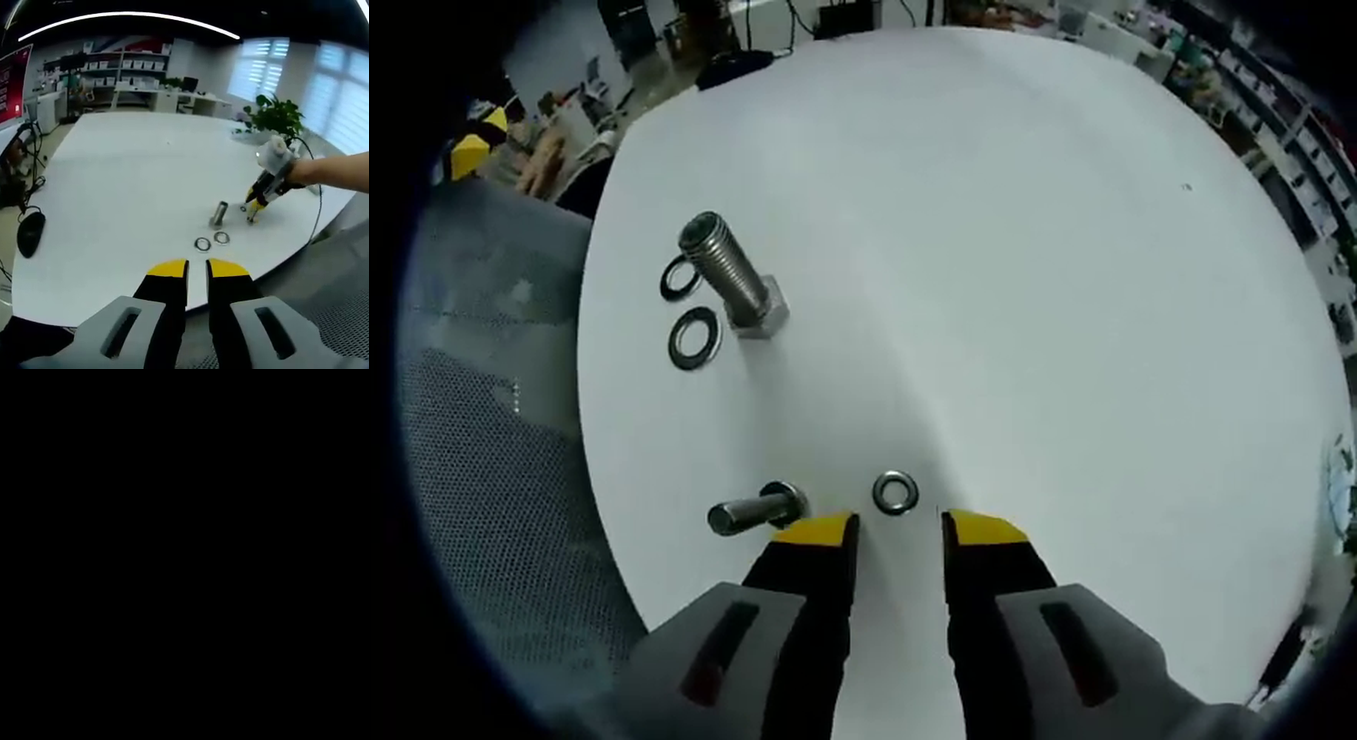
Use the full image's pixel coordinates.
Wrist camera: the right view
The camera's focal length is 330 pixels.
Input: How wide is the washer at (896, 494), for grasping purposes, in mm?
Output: 20mm
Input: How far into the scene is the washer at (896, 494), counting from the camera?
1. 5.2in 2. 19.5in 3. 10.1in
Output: 1.
